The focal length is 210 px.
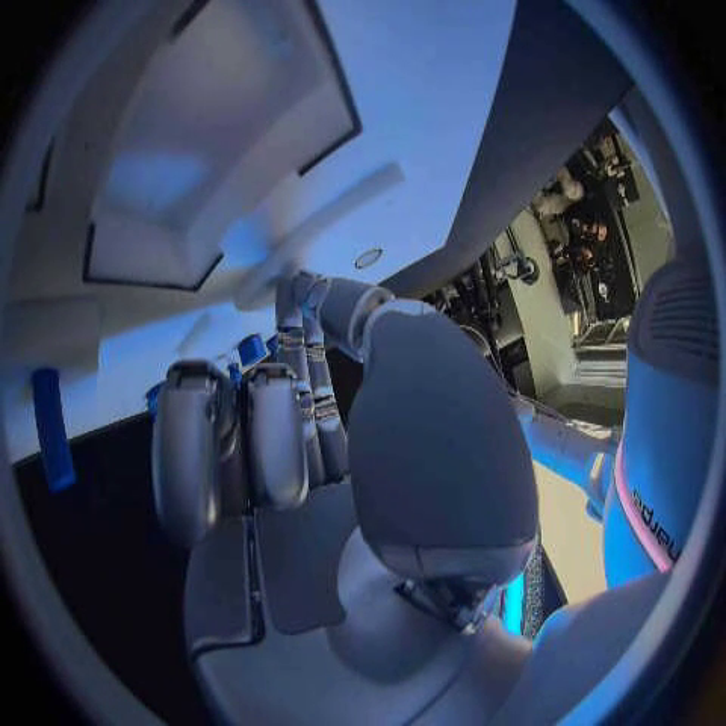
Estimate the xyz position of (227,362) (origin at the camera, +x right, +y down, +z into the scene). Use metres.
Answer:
(-0.146, 0.000, 0.201)

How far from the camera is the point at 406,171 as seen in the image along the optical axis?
0.273 ft

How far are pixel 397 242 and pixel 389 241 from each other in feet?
0.04

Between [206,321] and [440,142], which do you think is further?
[206,321]

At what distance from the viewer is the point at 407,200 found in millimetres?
107

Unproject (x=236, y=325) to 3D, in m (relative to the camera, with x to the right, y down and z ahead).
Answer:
(-0.095, -0.023, 0.142)

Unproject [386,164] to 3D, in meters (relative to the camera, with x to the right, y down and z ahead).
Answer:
(0.013, -0.071, 0.074)

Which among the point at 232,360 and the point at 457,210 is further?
the point at 232,360

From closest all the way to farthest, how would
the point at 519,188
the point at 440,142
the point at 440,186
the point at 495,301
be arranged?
the point at 440,142, the point at 440,186, the point at 519,188, the point at 495,301

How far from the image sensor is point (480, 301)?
0.53m

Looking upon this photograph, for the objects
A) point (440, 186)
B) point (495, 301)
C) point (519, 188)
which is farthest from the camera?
point (495, 301)

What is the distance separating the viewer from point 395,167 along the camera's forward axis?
0.256ft

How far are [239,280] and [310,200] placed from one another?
0.181 feet

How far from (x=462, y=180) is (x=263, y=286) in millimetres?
142

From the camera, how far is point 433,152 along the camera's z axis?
7.5cm

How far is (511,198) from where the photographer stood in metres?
0.16

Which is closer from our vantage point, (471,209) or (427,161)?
(427,161)

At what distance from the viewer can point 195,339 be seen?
12.3 centimetres

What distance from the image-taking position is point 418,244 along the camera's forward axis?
0.18 meters

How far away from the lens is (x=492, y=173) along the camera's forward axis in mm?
107

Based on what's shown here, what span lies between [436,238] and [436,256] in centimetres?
7.3

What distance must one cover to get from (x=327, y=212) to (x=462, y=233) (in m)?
0.20
